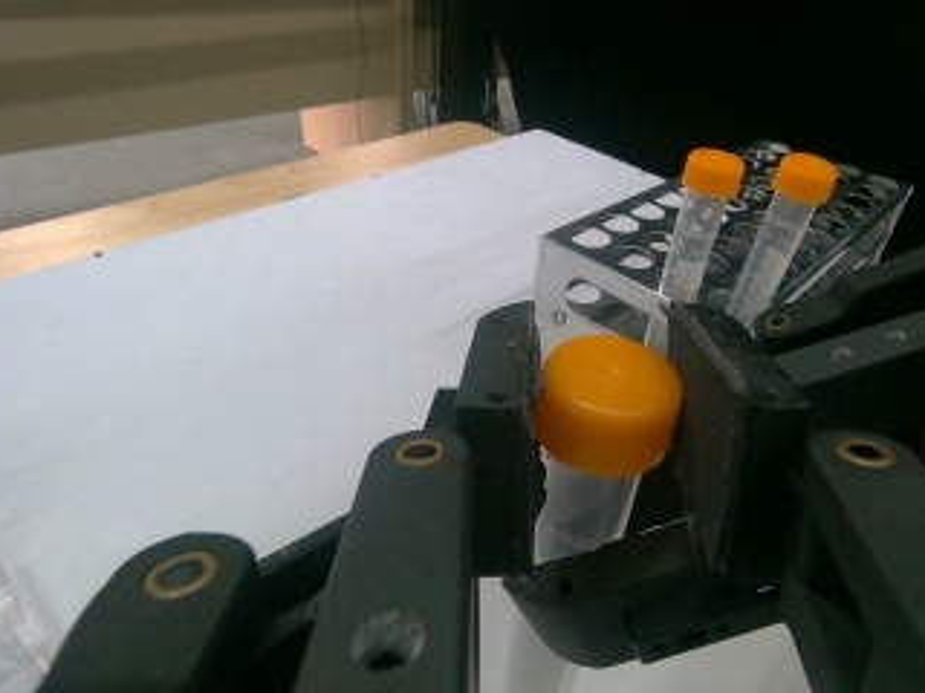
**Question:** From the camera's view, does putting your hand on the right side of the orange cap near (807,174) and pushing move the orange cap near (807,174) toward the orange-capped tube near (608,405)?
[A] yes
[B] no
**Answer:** A

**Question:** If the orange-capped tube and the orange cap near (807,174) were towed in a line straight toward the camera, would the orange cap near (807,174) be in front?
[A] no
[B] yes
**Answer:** A

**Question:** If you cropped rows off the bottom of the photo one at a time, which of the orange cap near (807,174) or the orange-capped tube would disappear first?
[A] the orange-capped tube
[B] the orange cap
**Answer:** A

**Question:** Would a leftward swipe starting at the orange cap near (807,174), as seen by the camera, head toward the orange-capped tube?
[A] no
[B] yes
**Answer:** B

